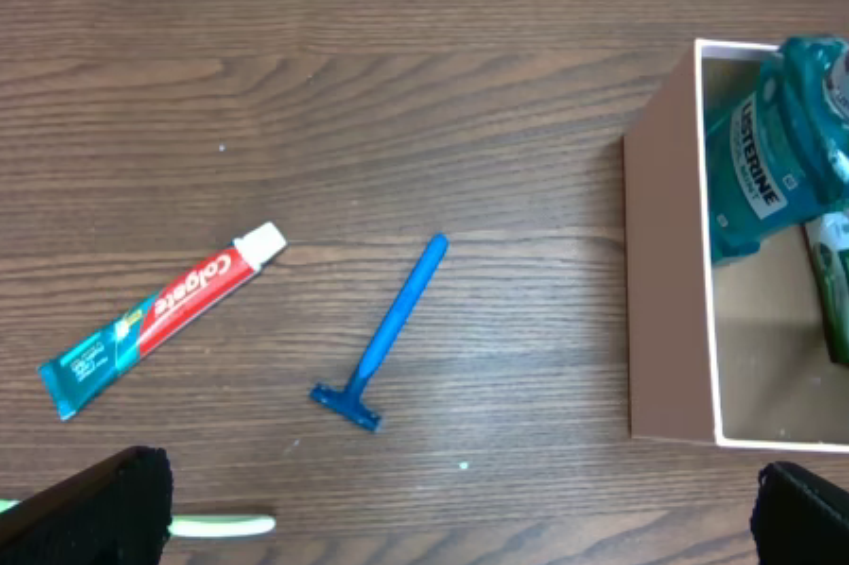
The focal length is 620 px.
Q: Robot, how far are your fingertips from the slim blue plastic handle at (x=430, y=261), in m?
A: It measures 0.258 meters.
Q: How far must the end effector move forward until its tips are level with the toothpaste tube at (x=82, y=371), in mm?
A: Looks like 195 millimeters.
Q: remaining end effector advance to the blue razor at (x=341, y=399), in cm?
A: Roughly 19.5 centimeters.
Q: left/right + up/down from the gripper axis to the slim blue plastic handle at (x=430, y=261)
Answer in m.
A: Move 0.017 meters left and 0.080 meters down.
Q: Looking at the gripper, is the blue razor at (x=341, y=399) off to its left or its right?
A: Left!
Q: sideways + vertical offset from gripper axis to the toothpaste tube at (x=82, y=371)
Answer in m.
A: Move 0.201 meters left and 0.121 meters down.
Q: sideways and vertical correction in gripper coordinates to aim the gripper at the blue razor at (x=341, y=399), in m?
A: Move the gripper 0.064 meters left and 0.138 meters down.
